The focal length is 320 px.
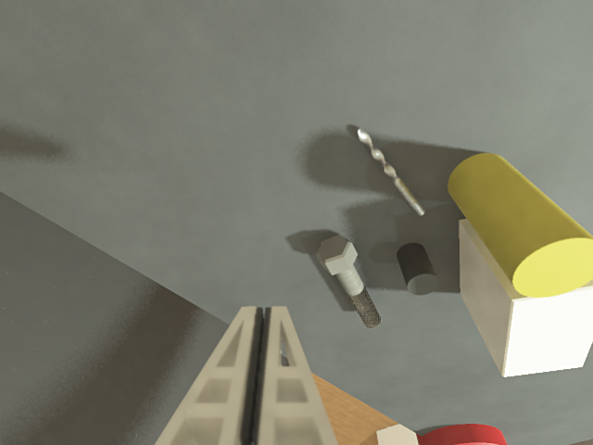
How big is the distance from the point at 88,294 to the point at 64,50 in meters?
0.47

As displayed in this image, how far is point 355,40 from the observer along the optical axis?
4.92 inches

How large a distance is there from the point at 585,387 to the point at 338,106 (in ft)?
1.12

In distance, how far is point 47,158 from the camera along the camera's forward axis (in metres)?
0.16

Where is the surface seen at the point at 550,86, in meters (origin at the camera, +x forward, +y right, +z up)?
(0.134, 0.107, 0.057)

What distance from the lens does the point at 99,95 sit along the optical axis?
13.9cm

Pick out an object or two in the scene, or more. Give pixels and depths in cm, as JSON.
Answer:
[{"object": "box", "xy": [520, 318], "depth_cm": 13.7}, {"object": "cap", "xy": [417, 269], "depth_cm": 17.0}, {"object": "cylinder", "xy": [522, 227], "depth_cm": 11.3}, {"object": "bolt", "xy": [341, 263], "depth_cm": 17.1}]

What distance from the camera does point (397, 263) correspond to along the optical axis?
19.7 centimetres

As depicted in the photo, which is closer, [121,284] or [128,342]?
[128,342]

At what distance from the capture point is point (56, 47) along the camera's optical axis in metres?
0.13

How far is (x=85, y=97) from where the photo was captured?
0.458ft

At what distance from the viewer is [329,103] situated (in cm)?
14.0

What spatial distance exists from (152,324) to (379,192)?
51.0cm

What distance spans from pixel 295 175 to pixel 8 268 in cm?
48.3

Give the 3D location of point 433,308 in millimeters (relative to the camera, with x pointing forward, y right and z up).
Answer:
(222, 95, -59)

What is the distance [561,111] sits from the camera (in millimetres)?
140

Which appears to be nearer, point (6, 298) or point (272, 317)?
point (272, 317)

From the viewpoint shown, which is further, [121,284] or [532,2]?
[121,284]
